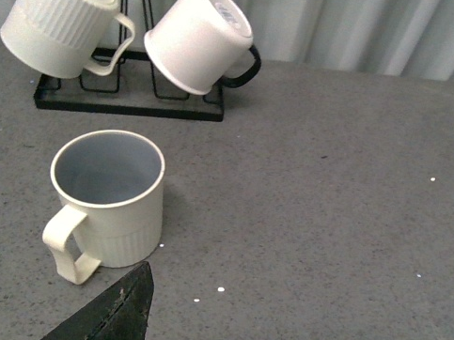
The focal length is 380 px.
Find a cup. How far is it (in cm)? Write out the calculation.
Pixel: (106, 174)
Opposite edges: (100, 265), (108, 130)
Size in pixels = √((108 - 100)² + (265 - 130)²) = 135 px
Actual size ≈ 11.7 cm
Distance from the camera = focal length × actual size / size in pixels = 380 × 11.7 / 135 = 32.9 cm
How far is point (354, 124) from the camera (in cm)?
56.8
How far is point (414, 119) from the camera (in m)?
0.615
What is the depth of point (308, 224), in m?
0.414
